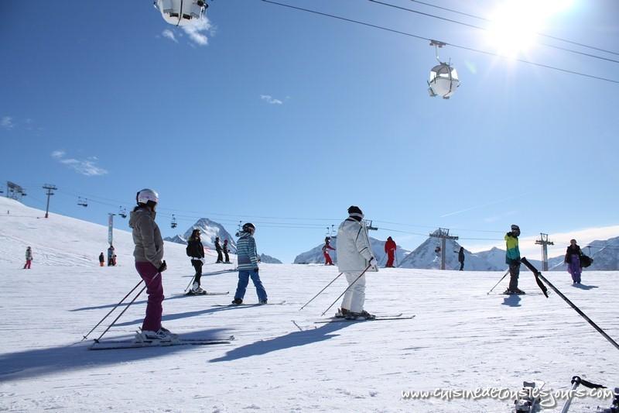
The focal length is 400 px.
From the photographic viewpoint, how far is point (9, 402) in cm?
296

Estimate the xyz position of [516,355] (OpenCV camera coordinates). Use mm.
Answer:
(2055, 1475, 4016)

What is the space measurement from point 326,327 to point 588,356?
368 centimetres

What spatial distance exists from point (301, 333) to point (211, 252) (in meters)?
55.2

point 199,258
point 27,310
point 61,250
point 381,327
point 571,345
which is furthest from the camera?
point 61,250

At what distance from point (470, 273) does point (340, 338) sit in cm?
1862

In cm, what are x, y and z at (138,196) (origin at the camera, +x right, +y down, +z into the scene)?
(-234, -14, 554)

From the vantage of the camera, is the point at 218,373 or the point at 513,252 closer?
the point at 218,373

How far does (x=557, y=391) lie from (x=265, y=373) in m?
2.32

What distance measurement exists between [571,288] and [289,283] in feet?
31.3

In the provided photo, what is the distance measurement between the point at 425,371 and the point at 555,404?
111cm

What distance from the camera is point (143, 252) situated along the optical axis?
17.9 ft

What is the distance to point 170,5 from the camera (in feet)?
25.6

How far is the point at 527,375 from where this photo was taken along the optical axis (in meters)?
3.28

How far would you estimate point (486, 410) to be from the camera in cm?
259

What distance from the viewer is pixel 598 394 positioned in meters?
2.73

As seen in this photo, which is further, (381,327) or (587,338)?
(381,327)

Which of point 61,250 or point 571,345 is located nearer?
point 571,345

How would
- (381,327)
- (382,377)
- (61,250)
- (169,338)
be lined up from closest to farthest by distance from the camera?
(382,377) < (169,338) < (381,327) < (61,250)

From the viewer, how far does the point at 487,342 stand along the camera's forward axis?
4742 mm

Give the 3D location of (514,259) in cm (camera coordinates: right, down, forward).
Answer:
(619, 159, 1219)

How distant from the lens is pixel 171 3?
25.6 feet

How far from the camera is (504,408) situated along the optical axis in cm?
261
